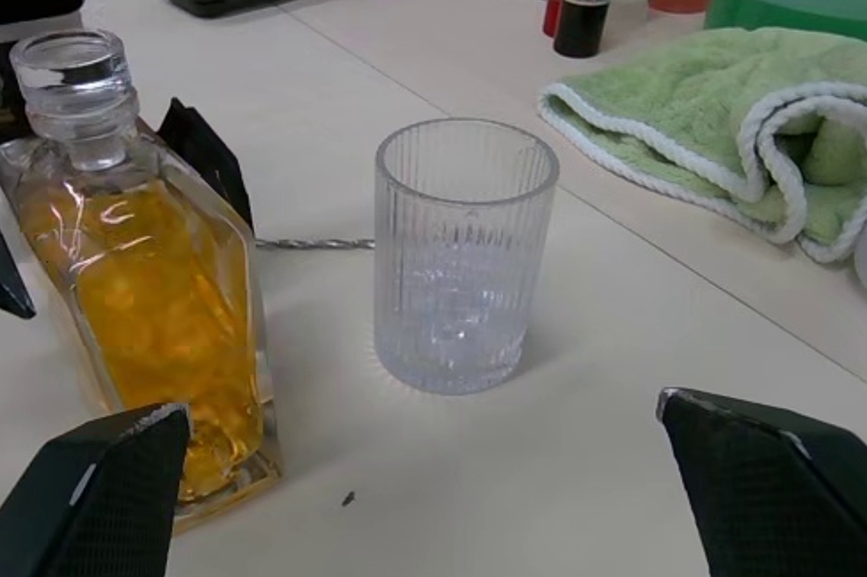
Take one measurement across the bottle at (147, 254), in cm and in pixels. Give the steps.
True span ≈ 15.9 cm
Edge pixels: (44, 35), (257, 488)
Span in pixels = √((257 − 44)² + (488 − 35)²) = 501 px
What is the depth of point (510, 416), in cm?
29.2
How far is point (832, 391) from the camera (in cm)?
30.3
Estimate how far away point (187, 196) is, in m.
0.20
